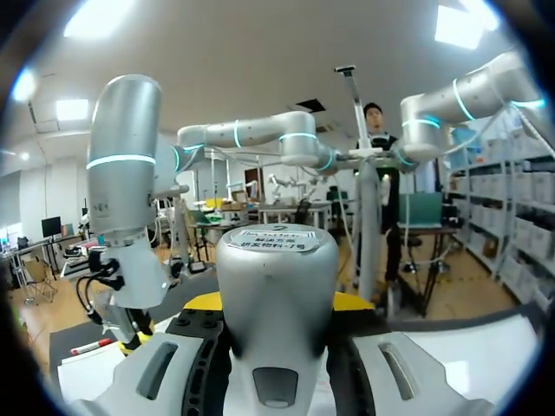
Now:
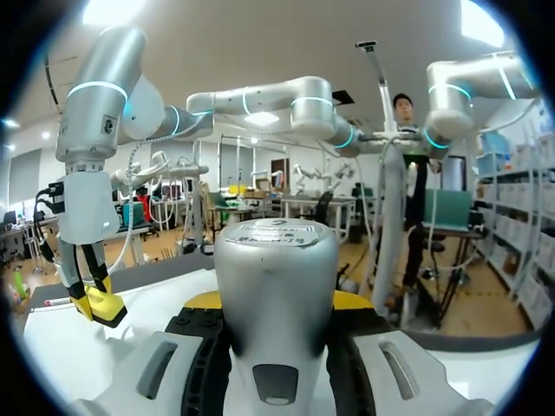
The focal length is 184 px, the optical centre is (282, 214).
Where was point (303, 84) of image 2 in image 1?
[291, 120]
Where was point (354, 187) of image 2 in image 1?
[328, 191]
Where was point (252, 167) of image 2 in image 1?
[227, 179]
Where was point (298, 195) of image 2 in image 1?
[275, 204]
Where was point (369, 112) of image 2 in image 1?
[339, 116]
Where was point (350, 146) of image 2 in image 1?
[330, 168]
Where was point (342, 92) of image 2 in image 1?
[314, 100]
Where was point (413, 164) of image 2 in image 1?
[386, 176]
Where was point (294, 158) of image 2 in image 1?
[267, 167]
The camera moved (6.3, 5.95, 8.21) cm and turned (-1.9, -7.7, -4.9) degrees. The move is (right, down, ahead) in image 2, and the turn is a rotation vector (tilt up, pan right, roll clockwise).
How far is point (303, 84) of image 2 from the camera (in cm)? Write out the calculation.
Match in image 1: (291, 120)
Lens distortion: too large to triangulate
Estimated depth: about 42.3 cm
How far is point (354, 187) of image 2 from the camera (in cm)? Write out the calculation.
Match in image 1: (328, 191)
Lens distortion: small
With the camera's turn undone = (328, 191) rotated by (1.9, 7.7, 4.9) degrees = (358, 189)
Parallax in x = 358 - 354 = 4 px, too small to triangulate
Estimated depth: about 470.1 cm
